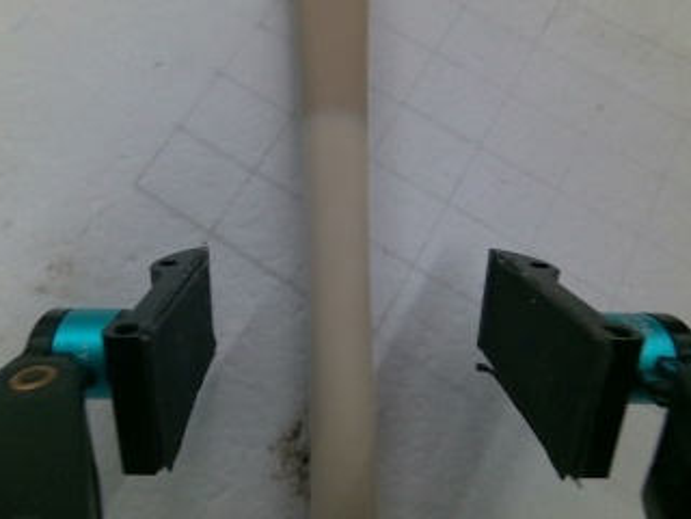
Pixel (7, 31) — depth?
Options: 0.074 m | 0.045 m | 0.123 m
0.123 m
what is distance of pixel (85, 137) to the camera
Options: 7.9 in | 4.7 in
4.7 in
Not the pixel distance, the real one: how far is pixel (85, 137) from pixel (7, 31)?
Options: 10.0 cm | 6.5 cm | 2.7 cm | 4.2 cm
4.2 cm
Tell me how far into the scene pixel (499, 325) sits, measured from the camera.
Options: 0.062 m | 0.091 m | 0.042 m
0.091 m
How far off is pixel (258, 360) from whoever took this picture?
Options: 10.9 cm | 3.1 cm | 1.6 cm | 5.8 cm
10.9 cm
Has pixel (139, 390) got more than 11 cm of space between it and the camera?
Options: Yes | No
No
